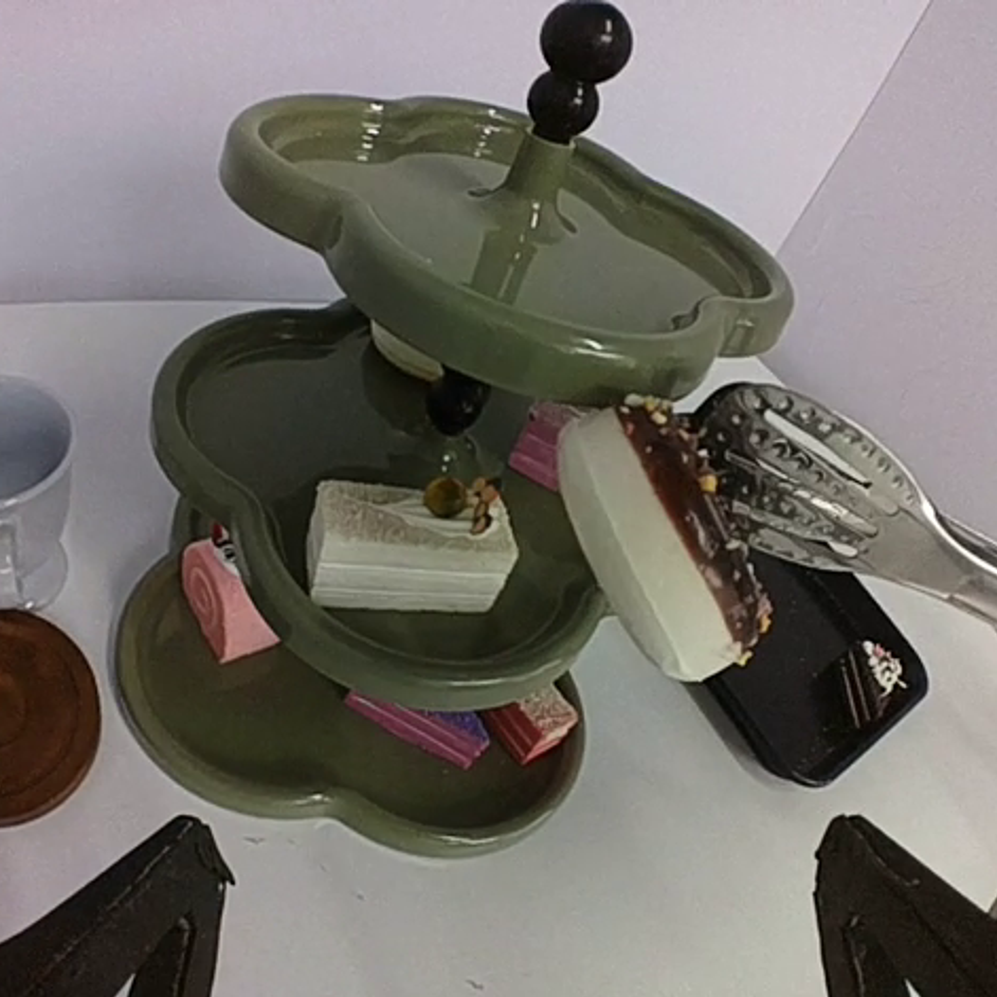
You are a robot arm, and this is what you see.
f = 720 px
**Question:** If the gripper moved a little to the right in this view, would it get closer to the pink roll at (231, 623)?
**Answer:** No.

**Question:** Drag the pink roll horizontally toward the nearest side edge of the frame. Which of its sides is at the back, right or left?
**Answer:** Right.

